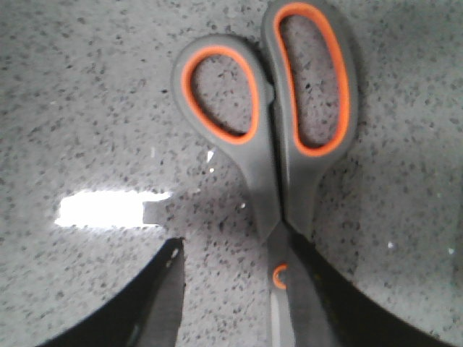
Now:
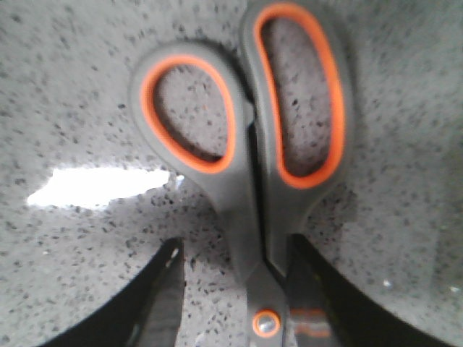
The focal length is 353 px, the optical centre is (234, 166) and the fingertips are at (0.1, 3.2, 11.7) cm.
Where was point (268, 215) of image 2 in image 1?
[286, 181]
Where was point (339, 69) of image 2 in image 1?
[344, 57]
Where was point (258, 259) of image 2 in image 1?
[277, 220]
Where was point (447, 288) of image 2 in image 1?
[444, 250]
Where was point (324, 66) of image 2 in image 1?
[331, 54]
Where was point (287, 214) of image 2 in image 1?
[301, 180]
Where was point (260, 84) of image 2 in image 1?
[278, 69]
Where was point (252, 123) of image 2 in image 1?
[272, 102]
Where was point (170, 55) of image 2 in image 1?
[204, 46]
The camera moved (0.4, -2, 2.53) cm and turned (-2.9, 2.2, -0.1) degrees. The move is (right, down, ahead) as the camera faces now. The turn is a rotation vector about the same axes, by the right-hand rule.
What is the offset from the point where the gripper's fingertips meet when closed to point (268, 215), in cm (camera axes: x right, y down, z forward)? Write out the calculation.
In image 1: (286, 181)
Lens distortion: small
Corrected for the turn = (286, 181) rotated by (2.9, -2.2, 0.1) degrees = (272, 163)
Parallax in y = 163 - 215 = -52 px
Pixels from centre = 163 - 166 = -3 px
Depth = (focal length * move down - pixels from centre * move ahead) / parallax = (353 * (-2) - (-3) * 2.53) / (-52) = (-706 - (-7.59)) / (-52) = -698.41 / (-52) = 13.4 cm
Right of the camera = (x - centre x) * depth / focal length = (268 - 234) * 13.4 / 353 = 1.3 cm
Down from the camera = (y - centre y) * depth / focal length = (215 - 166) * 13.4 / 353 = 1.9 cm
From the fingertips = (right, down, depth) - fingertips = (1.3, 1.9, 13.4) - (0.1, 3.2, 11.7) = (1.2, -1.3, 1.7) cm
If I closed now, would that point be between the fingertips? no
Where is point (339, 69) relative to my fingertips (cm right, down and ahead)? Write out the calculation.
In image 1: (344, 57)
Lens distortion: small
Corrected for the turn = (344, 57) rotated by (2.9, -2.2, 0.1) degrees = (331, 39)
Parallax in y = 39 - 69 = -30 px
Pixels from centre = 39 - 166 = -127 px
Depth = (focal length * move down - pixels from centre * move ahead) / parallax = (353 * (-2) - (-127) * 2.53) / (-30) = (-706 - (-321.31)) / (-30) = -384.69 / (-30) = 12.8 cm
Right of the camera = (x - centre x) * depth / focal length = (339 - 234) * 12.8 / 353 = 3.8 cm
Down from the camera = (y - centre y) * depth / focal length = (69 - 166) * 12.8 / 353 = -3.5 cm
From the fingertips = (right, down, depth) - fingertips = (3.8, -3.5, 12.8) - (0.1, 3.2, 11.7) = (3.7, -6.7, 1.1) cm
If I closed now, would that point be between the fingertips? no
